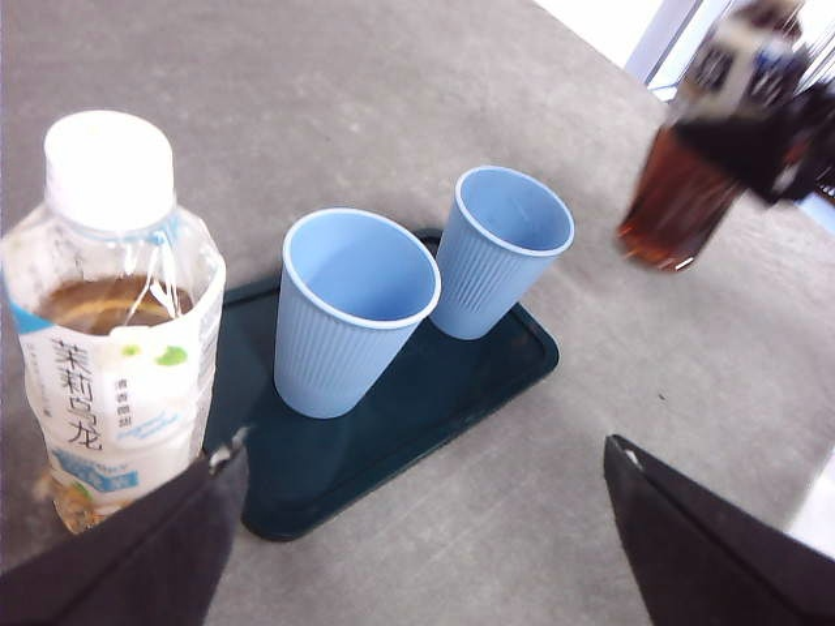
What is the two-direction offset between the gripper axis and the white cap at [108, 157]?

left by 8.3 cm and up by 5.5 cm

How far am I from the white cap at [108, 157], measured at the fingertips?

11.3 cm

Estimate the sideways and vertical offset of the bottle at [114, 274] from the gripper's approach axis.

left by 8.9 cm and up by 2.3 cm

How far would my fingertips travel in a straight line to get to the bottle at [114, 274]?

10.8 cm

